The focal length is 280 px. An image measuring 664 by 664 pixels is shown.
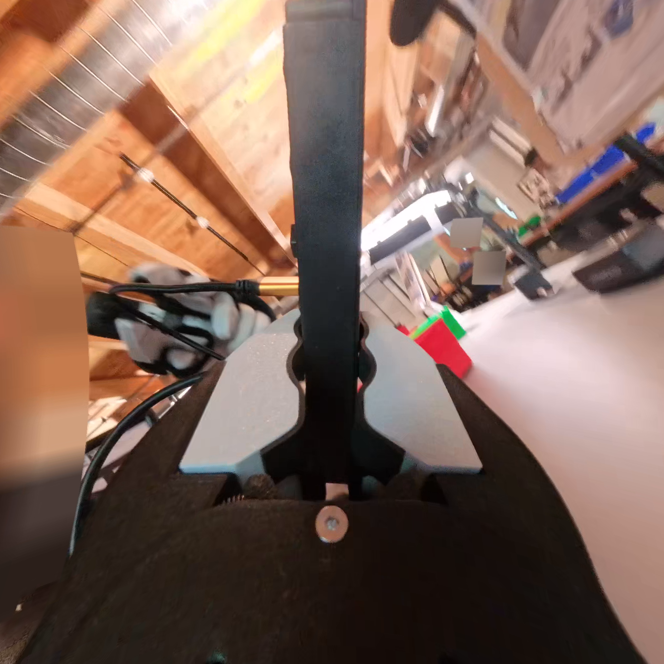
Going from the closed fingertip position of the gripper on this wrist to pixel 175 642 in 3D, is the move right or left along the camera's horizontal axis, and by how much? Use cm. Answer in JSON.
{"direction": "left", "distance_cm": 2.1}

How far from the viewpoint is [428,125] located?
4086mm

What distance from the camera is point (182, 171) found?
2791 mm

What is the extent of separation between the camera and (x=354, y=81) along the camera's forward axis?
67 mm

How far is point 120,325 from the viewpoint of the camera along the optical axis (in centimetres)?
16.9

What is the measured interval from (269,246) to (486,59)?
15.973ft

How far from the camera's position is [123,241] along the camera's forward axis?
256.5 centimetres

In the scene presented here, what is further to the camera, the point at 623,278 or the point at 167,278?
the point at 623,278

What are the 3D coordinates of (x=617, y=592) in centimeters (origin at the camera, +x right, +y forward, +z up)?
(12.3, 12.0, -11.2)

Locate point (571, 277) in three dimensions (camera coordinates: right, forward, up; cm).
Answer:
(42.5, 49.5, 9.7)

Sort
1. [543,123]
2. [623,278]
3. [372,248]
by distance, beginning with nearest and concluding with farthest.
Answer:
1. [623,278]
2. [543,123]
3. [372,248]

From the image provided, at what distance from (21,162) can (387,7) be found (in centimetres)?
371.6

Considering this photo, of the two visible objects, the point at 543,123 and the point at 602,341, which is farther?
the point at 543,123

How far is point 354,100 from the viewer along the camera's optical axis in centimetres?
6.9

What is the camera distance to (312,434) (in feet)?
0.37

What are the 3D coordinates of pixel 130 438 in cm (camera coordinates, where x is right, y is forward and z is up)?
(-45.2, 62.7, -23.9)

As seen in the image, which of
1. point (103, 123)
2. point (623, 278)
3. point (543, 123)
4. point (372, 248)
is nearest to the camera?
point (623, 278)

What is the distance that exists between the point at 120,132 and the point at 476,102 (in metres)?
5.24

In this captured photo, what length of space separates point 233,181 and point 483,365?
310.8cm

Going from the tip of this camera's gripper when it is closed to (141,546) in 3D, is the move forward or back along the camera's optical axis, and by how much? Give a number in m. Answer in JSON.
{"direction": "back", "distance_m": 0.095}

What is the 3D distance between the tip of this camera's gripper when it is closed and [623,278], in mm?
394

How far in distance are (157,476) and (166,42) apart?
2099 mm

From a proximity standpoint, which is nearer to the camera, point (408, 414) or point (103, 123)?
point (408, 414)

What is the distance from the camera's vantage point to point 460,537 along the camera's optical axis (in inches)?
1.90

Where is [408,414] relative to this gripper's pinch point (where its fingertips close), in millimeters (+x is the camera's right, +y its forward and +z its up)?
(21, -69, -31)

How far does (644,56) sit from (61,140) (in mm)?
2079

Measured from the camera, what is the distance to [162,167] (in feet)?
8.60
